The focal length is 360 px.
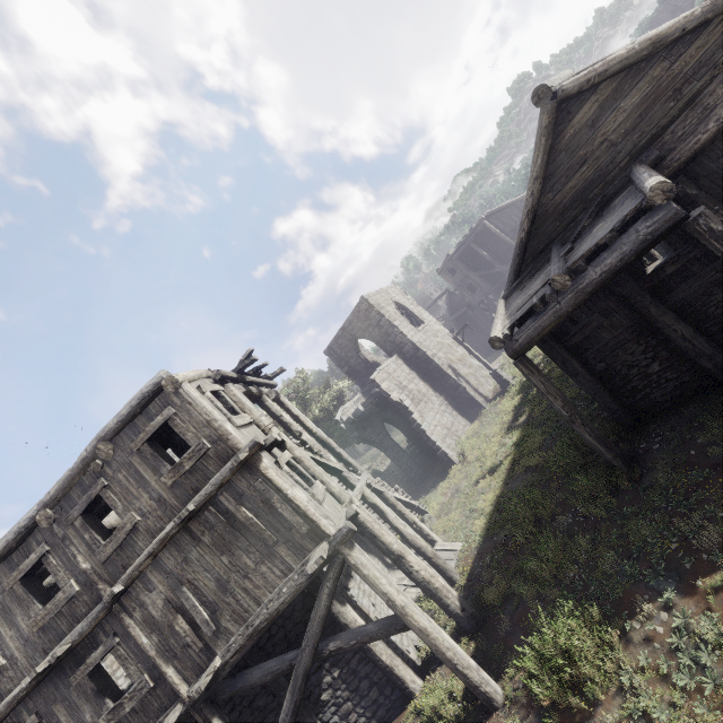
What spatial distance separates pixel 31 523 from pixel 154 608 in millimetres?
3772

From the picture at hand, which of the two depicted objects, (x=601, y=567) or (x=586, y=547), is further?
(x=586, y=547)

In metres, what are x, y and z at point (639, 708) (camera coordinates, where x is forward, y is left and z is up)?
(5.26, -4.05, -5.05)

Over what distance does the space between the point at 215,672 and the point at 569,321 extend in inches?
550

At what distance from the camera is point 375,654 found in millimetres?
9539

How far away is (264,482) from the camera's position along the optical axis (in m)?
8.37

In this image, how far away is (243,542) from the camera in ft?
26.9

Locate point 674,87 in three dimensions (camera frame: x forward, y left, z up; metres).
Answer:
(7.49, -6.49, 5.67)

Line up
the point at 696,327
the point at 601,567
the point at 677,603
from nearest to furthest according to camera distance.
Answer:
the point at 677,603
the point at 601,567
the point at 696,327

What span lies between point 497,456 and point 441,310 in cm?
4672

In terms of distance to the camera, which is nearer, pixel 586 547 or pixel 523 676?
pixel 523 676

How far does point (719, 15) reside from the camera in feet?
22.1

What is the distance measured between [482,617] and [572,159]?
39.0 feet

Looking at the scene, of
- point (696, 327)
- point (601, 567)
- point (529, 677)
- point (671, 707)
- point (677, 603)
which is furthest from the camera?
point (696, 327)

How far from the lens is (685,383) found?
31.5 ft

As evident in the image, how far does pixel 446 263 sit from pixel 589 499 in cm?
3188

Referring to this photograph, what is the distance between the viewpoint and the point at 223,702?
9852 mm

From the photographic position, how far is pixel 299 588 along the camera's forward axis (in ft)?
26.1

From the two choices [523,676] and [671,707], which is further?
[523,676]

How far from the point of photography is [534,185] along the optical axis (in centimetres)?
938

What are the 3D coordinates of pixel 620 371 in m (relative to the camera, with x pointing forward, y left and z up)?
(10.38, -7.44, -0.28)

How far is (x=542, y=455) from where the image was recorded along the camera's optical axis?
13648mm

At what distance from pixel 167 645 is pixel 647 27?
72.5 m
